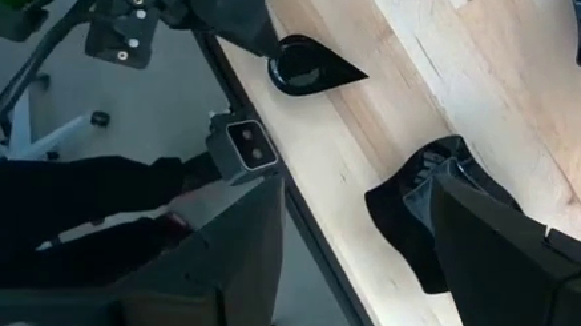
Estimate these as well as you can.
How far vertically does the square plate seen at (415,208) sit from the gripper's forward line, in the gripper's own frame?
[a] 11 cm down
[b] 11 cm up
a
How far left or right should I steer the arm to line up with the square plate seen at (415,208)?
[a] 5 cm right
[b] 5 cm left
a
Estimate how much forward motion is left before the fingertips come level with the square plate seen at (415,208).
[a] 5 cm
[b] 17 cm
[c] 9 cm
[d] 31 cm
b
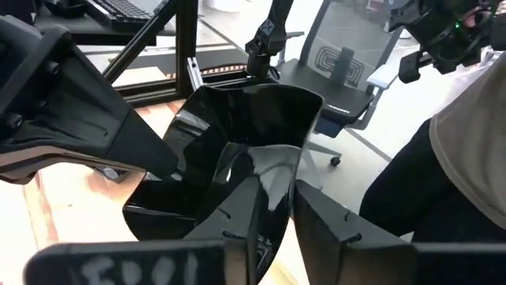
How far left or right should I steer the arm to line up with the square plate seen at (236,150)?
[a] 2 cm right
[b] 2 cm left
b
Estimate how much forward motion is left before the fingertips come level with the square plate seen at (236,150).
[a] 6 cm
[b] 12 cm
a
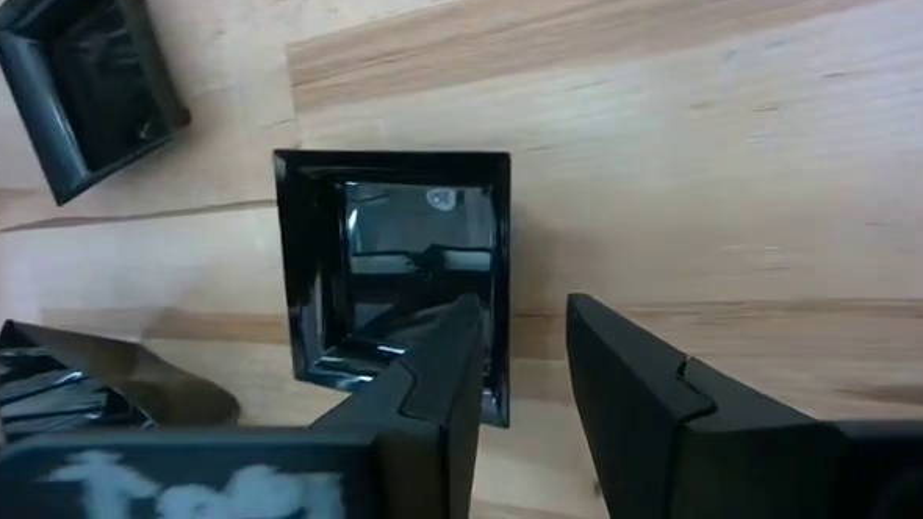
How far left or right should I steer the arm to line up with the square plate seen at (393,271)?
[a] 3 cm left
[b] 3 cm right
a
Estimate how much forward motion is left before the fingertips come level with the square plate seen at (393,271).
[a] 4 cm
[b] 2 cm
b
